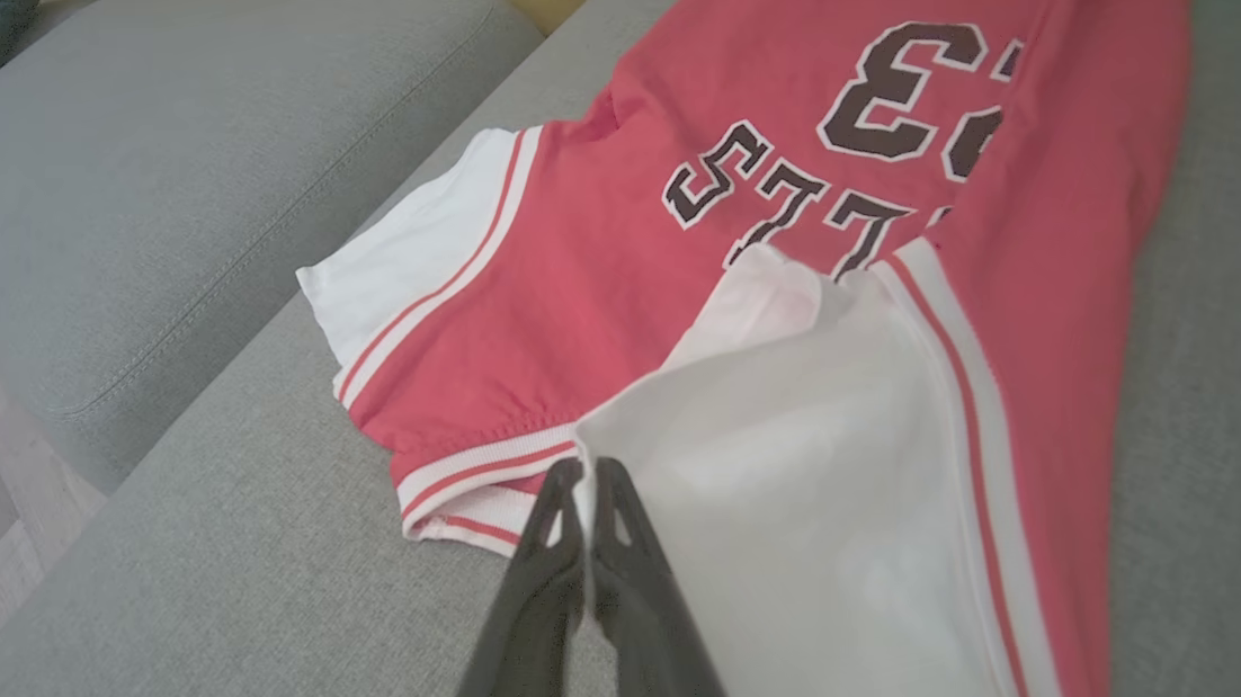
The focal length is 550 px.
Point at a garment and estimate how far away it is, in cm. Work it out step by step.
Location: (713, 230)
Endpoints: (342, 399), (1115, 402)
Span in the image = √((1115 - 342)² + (402 - 399)²) = 773 px
True span ≈ 24.6 cm
Depth = focal length × true span / span in the image = 550 × 24.6 / 773 = 17.5 cm
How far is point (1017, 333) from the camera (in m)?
0.144
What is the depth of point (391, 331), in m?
0.217
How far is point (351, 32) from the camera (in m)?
0.479
